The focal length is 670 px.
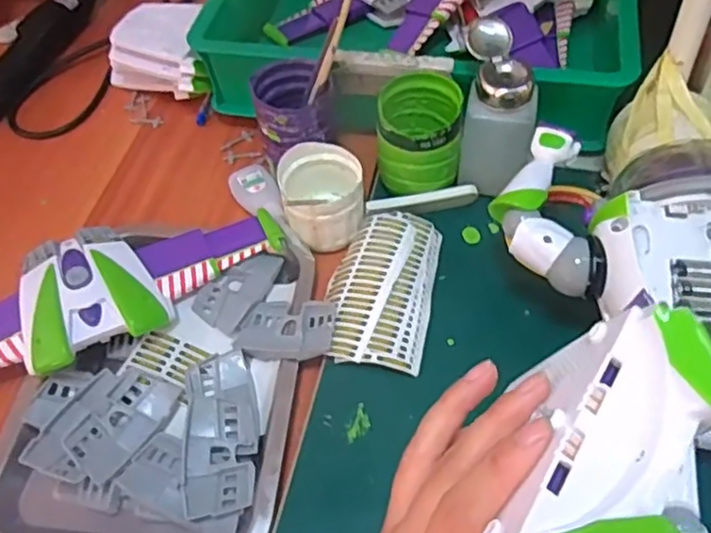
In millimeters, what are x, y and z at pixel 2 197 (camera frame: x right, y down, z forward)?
(-308, -61, 582)

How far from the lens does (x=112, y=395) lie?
1.459ft

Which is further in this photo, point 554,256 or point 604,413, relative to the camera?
point 554,256

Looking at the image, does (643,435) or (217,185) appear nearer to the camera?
(643,435)

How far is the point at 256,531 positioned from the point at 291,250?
0.676ft

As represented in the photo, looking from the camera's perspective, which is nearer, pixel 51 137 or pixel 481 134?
pixel 481 134

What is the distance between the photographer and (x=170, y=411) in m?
0.446

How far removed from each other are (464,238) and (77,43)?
47.3 centimetres

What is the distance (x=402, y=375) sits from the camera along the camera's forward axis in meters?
0.443

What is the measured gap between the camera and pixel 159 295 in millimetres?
473

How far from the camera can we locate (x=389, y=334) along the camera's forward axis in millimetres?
450

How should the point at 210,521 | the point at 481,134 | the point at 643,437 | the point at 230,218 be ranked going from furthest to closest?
the point at 230,218 > the point at 481,134 > the point at 210,521 > the point at 643,437

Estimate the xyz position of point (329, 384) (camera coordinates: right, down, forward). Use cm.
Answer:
(-1.7, 7.9, 44.4)

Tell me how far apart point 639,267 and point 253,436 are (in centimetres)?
26.0

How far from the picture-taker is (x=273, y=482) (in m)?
0.408

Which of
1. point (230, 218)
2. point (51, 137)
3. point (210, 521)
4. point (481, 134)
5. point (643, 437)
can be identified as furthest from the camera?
point (51, 137)

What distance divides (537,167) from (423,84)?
0.119 m

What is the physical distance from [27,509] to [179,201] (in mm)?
269

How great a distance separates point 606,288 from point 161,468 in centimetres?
29.6

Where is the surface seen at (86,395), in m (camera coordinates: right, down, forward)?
(-0.181, 0.087, 0.448)

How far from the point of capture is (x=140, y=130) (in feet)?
2.058

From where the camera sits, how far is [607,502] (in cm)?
19.3

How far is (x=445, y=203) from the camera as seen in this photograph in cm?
52.9
